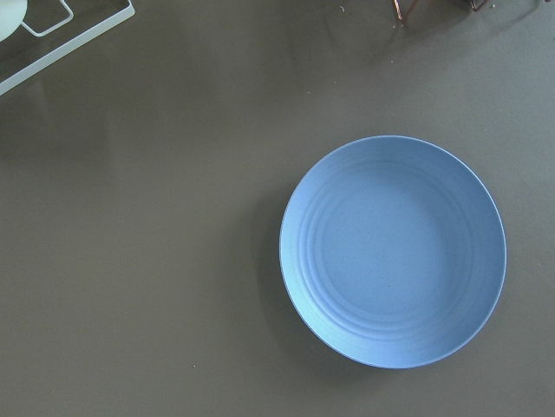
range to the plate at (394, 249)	41.6 cm.
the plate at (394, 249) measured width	22.6 cm.
